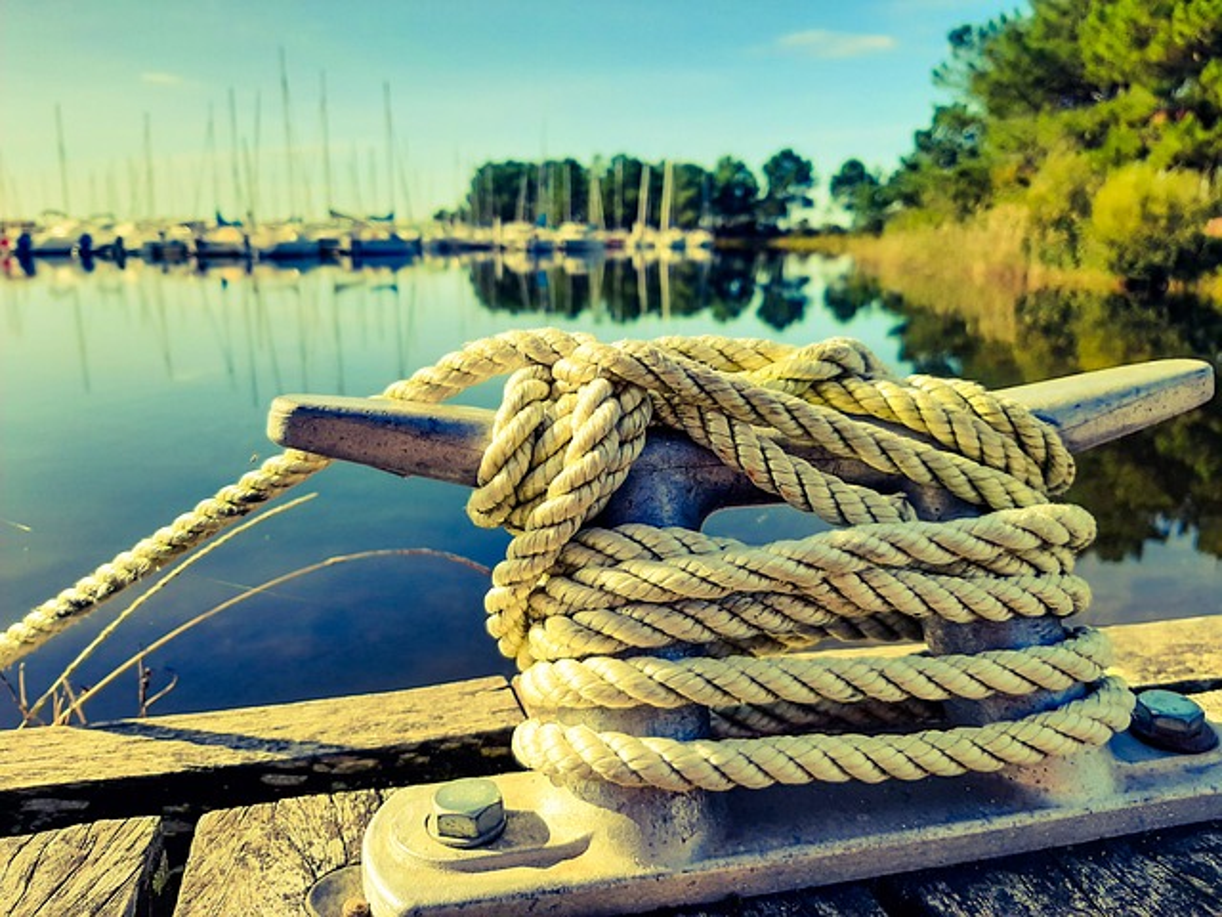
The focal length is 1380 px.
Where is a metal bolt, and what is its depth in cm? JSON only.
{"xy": [1173, 723], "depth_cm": 48.1}
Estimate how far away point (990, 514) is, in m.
0.475
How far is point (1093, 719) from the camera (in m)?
0.473
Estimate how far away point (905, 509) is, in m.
0.480
